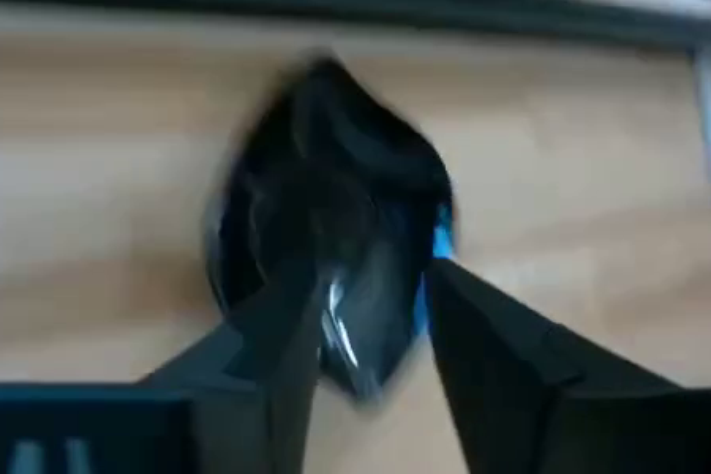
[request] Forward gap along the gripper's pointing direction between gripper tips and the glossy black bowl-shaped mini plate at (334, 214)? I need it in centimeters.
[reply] 3.7
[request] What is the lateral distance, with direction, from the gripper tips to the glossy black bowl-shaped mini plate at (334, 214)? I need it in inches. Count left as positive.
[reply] +0.4
